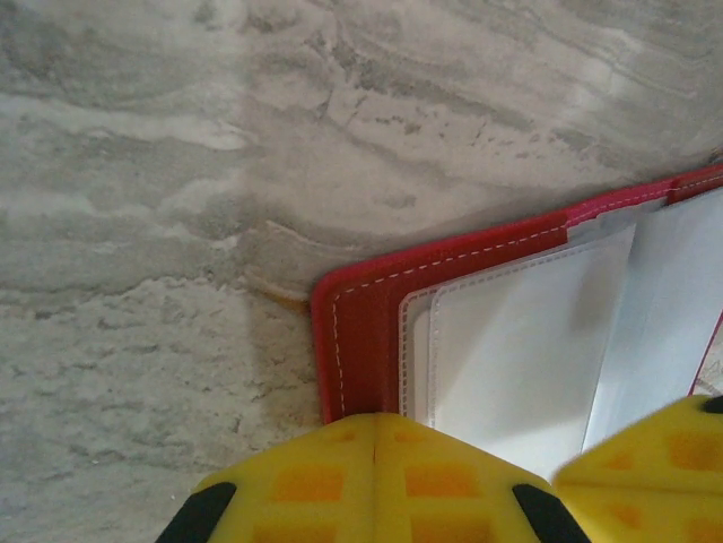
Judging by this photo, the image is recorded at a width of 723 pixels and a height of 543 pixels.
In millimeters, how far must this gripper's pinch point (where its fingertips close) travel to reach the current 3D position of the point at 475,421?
26

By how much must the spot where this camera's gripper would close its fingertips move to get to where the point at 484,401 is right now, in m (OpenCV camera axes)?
(0.026, -0.005, 0.010)

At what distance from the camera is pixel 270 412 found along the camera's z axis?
81mm

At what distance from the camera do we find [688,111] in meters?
0.112

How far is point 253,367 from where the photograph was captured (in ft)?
0.247

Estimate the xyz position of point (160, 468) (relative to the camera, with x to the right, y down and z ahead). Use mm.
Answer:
(-35, 33, 74)

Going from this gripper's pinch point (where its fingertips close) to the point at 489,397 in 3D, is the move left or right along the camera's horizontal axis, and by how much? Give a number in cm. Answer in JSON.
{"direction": "right", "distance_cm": 2.7}

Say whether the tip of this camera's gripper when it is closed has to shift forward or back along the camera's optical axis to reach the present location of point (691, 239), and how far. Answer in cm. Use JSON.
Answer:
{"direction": "forward", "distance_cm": 3.3}

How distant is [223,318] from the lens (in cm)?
6.9

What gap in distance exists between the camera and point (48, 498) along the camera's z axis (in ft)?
0.215

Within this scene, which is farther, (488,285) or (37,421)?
(488,285)

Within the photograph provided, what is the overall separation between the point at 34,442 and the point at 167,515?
28mm

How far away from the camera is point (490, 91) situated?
3.07 inches

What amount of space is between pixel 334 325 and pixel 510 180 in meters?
0.046

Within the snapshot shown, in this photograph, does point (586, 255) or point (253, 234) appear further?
point (586, 255)

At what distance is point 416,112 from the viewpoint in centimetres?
7.2

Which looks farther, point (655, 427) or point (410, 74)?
point (655, 427)

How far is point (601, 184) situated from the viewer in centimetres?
10.5

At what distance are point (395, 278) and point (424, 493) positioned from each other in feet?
0.114

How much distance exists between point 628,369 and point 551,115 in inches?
3.48

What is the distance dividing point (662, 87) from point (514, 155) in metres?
0.048

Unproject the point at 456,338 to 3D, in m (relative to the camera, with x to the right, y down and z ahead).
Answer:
(0.018, 0.014, 0.091)

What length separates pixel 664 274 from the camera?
125 mm

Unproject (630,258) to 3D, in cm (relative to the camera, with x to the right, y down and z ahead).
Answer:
(6.8, -0.4, 11.3)

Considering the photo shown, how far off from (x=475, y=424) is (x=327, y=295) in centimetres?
5.4
